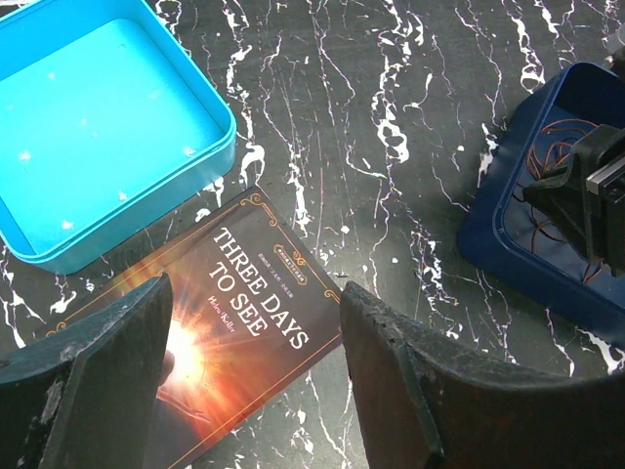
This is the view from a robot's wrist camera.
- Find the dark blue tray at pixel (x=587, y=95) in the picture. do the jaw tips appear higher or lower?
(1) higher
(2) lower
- 2
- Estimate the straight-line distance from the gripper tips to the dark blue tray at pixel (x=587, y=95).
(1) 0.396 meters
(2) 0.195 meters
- 1
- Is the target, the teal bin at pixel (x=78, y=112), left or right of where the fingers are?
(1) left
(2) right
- 1
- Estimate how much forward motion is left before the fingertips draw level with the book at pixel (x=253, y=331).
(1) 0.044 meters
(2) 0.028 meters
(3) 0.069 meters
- 3
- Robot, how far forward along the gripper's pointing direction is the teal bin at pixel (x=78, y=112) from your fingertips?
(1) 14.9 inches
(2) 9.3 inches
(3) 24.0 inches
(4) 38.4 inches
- 2
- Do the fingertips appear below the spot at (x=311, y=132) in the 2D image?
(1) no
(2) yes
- 2
